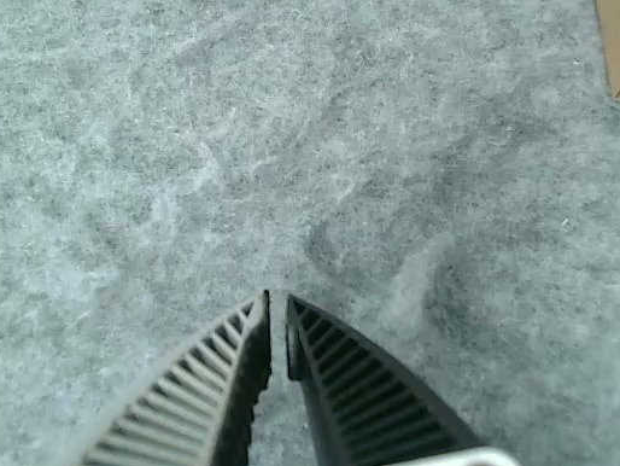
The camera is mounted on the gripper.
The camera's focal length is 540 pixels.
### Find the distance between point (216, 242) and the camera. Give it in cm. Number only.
16.1

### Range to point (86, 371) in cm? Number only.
15.2

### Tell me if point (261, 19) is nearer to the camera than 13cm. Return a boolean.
False

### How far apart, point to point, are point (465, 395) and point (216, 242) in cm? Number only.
8.2

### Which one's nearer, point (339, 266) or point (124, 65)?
point (339, 266)

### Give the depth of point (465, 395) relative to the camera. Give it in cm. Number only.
14.2

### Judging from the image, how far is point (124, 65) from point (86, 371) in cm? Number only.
9.9

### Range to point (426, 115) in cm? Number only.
17.3

